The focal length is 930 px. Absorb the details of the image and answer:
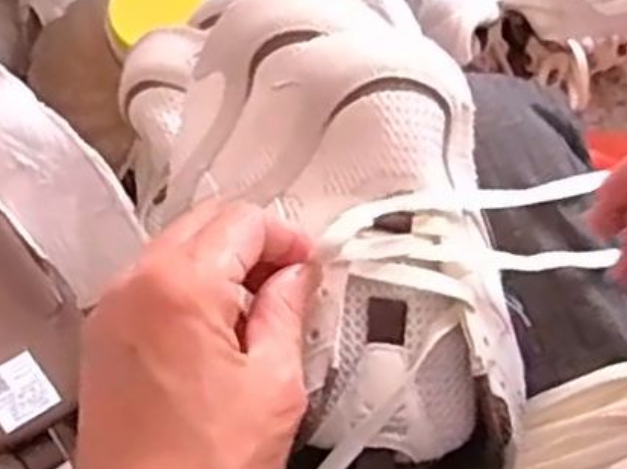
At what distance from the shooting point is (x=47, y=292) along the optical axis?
0.400 m

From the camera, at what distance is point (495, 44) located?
85.8cm

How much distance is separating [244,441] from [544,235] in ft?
0.666

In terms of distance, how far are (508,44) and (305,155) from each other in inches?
20.86

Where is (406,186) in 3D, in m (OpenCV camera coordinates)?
(0.037, -0.019, 0.372)

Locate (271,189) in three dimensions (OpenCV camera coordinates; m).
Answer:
(-0.017, -0.018, 0.385)

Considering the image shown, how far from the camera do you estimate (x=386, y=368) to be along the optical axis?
36.2 cm

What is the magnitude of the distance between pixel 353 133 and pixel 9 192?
153mm

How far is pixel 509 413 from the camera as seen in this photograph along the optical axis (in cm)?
35.9

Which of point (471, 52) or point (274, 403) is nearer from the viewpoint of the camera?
point (274, 403)

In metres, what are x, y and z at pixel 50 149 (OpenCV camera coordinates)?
(-0.114, -0.037, 0.404)

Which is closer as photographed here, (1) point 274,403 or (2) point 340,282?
(1) point 274,403

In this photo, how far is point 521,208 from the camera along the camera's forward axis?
1.392 ft

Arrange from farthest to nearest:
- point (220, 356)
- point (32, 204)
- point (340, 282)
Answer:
point (32, 204), point (340, 282), point (220, 356)

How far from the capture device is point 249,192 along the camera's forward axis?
0.388m

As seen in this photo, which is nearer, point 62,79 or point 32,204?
point 32,204

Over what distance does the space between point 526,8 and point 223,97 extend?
0.498 metres

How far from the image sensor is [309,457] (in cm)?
36.9

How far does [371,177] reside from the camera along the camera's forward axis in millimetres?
372

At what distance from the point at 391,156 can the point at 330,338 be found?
0.253 feet

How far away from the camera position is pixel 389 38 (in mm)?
386

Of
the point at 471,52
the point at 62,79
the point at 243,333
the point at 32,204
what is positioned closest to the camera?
the point at 243,333

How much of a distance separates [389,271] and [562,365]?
0.364 feet
